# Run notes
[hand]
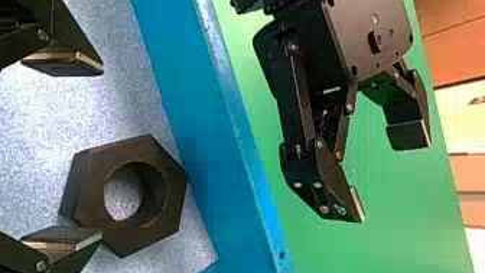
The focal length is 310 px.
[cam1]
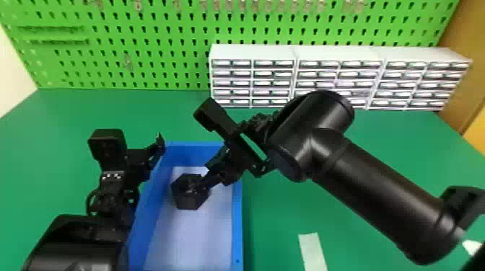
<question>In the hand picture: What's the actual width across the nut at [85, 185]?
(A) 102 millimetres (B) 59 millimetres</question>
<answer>(A)</answer>
